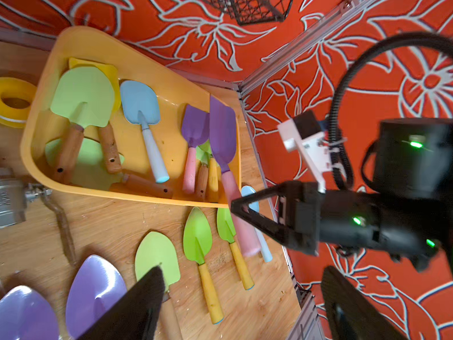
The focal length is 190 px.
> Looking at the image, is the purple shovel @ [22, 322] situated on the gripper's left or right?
left
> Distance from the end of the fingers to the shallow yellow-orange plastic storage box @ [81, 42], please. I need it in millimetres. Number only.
397
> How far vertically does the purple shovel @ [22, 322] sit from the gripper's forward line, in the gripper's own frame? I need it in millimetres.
down: 164
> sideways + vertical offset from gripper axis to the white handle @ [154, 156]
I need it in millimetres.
left: 162 / down: 59
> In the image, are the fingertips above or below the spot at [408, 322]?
above
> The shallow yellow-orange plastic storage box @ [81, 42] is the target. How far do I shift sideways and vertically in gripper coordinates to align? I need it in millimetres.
left: 249 / up: 114
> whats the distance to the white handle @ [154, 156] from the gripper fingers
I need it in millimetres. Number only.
320
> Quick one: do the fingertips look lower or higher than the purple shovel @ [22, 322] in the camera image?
higher
